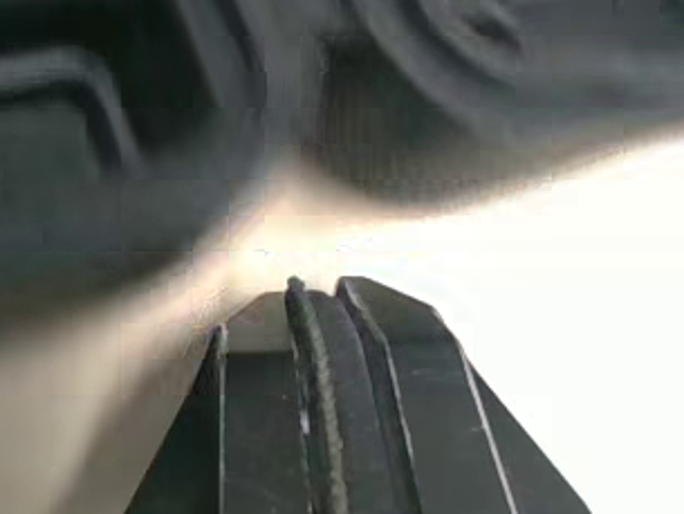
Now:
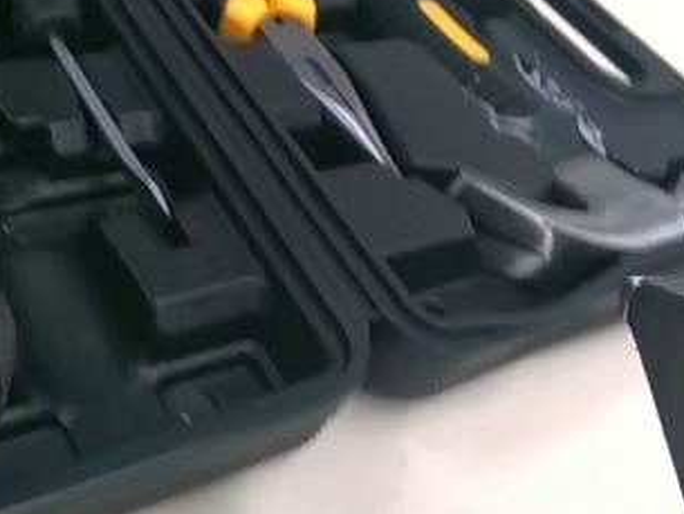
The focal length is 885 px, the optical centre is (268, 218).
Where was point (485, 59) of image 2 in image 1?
out of view
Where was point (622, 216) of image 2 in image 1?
out of view
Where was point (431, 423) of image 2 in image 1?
[443, 257]
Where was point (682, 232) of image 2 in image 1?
out of view
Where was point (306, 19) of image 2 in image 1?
out of view
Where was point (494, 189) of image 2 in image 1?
out of view
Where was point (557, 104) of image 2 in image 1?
out of view
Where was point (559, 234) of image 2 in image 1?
out of view
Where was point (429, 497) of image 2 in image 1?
hidden
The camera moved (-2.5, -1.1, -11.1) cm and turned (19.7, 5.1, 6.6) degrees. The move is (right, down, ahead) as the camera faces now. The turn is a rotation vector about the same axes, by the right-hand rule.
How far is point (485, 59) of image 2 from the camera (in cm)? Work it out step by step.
Same point in image 1: out of view, so can't triangulate
Depth ≈ 29.0 cm
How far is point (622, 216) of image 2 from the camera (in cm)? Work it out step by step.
Same point in image 1: out of view, so can't triangulate
Depth ≈ 25.2 cm
